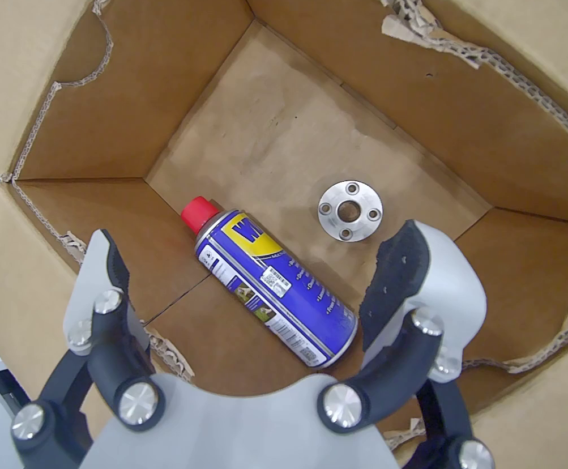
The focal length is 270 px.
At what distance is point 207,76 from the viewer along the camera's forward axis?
264 millimetres

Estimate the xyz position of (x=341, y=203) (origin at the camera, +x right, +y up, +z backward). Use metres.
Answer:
(0.051, 0.028, -0.254)

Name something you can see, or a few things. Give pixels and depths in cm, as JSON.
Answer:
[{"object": "can", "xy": [276, 283], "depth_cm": 24.1}, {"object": "flange", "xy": [351, 210], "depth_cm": 25.8}]

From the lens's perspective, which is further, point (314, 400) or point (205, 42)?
point (205, 42)

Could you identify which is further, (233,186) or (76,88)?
(233,186)

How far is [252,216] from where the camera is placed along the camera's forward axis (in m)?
0.297

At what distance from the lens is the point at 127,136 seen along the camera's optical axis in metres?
0.235

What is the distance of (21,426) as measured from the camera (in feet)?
0.189

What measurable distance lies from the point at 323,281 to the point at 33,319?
0.831ft

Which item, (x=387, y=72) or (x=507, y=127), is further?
(x=387, y=72)

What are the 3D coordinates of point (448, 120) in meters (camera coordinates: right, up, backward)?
(0.104, 0.072, -0.173)

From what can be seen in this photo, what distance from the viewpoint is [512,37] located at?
0.098 meters

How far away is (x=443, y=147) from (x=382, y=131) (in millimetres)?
59

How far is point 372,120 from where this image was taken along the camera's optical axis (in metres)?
0.257

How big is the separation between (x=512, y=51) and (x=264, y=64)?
221 millimetres

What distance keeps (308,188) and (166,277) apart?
160 mm

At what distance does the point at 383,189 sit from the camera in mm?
267

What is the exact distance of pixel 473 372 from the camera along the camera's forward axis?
15.0 cm
